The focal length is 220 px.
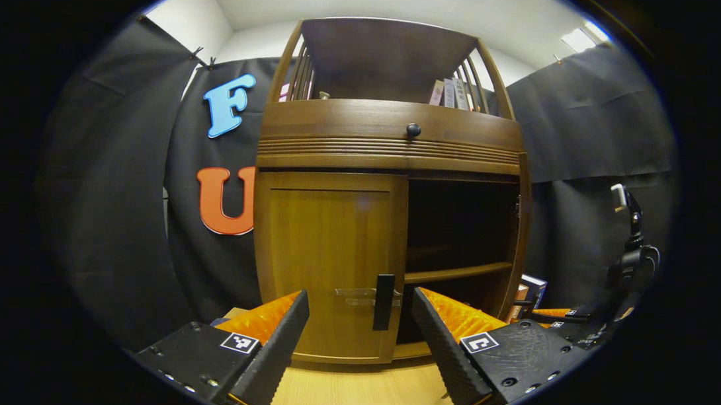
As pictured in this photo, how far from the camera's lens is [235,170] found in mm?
688

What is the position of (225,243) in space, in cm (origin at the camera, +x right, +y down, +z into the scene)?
(-51.5, 17.9, 67.4)

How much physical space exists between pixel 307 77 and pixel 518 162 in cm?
69.6

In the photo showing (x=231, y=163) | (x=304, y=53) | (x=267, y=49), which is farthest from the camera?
(x=267, y=49)

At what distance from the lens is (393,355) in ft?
1.28

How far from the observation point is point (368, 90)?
2.426ft

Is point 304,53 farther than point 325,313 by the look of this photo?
Yes

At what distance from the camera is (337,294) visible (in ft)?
1.14

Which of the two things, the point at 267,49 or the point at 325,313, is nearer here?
the point at 325,313

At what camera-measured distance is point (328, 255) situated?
0.34 m

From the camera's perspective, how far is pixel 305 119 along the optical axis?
12.91 inches

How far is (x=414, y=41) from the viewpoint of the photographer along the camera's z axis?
0.49 meters

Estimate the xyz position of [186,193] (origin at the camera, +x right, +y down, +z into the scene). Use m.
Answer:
(-0.659, -0.035, 0.602)

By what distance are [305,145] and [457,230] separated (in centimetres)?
49.9

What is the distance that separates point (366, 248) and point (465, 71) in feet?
2.43

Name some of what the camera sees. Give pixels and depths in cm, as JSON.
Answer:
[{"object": "shoe cabinet", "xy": [388, 150], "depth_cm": 33.4}]

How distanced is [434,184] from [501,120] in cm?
22.3

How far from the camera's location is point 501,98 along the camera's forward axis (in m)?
0.38
